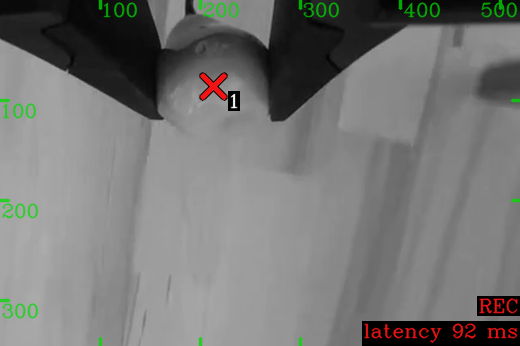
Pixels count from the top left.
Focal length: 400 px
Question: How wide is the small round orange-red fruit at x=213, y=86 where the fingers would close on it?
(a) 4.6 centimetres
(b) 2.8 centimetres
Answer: b

